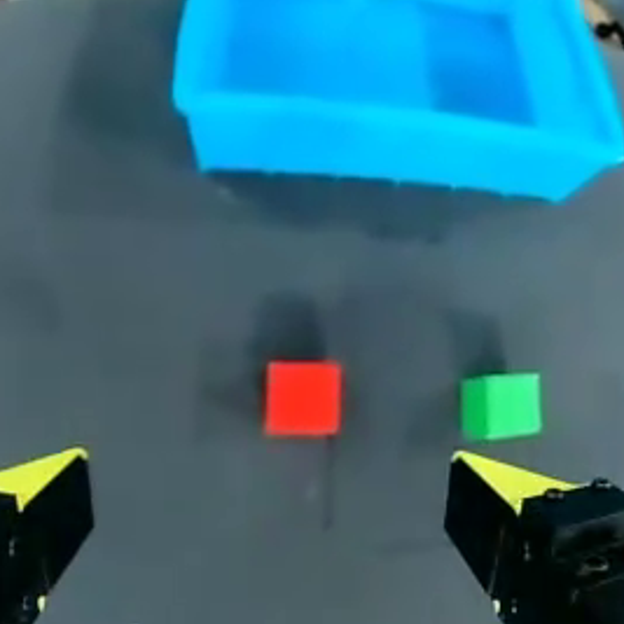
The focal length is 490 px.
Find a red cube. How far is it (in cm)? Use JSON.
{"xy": [304, 396], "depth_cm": 20.5}
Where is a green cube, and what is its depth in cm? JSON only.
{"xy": [503, 405], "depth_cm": 20.7}
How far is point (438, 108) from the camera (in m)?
0.279
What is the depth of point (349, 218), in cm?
25.8
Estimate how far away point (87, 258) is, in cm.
24.8
